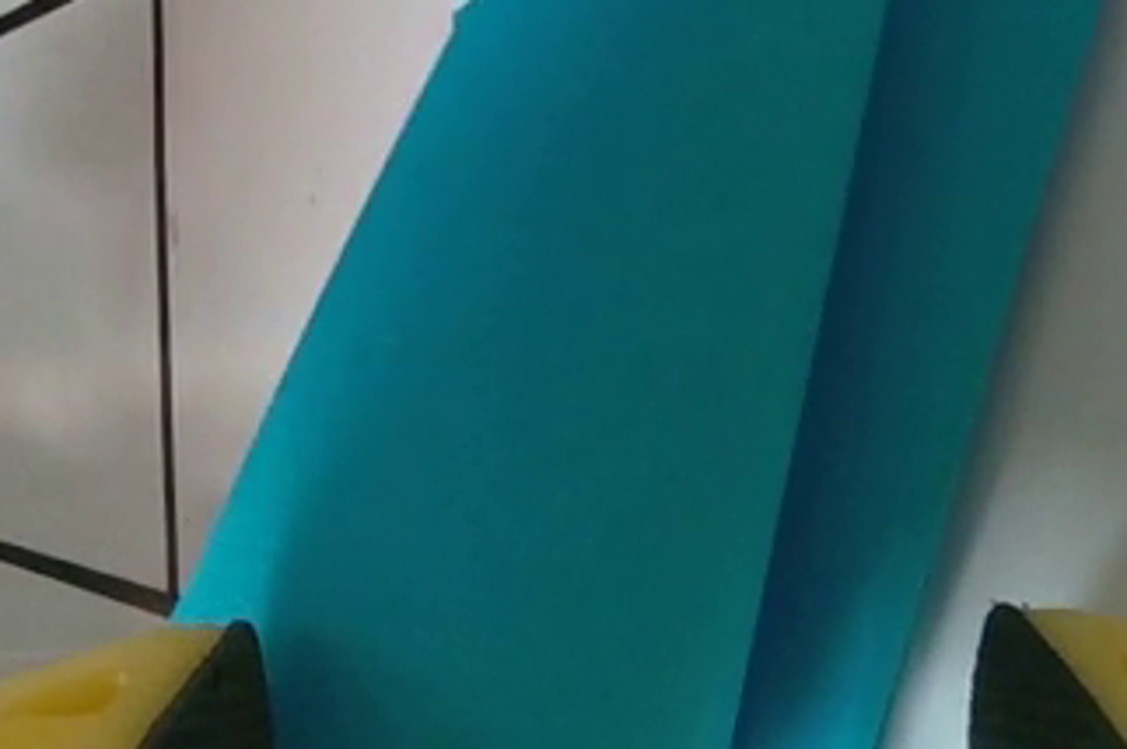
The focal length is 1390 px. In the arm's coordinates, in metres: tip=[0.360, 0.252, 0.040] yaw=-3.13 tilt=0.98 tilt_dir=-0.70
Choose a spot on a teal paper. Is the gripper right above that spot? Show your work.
Teal paper: pixel (491, 544)
Going straight down, the gripper lands at: (634, 690)
Gap right in the picture ≈ -0.004 m
Gap up in the picture ≈ 0.010 m
Picture right, in the arm's axes = (cos(yaw), sin(yaw)) = (cos(-3.13), sin(-3.13)) = (-1.000, -0.012)
Picture up, in the arm's axes = (-sin(yaw), cos(yaw)) = (0.012, -1.000)
Move = gap right · picture right + gap up · picture up = -0.004 · (-1.000, -0.012) + 0.010 · (0.012, -1.000) = (0.004, -0.010) m
Target = tip + move = (0.360, 0.252) + (0.004, -0.010) = (0.364, 0.242) m
Distance to move = √(0.004² + (-0.010)²) = 0.011 m
Lined up (within 0.02 m)? 0.011 < 0.02, so yes
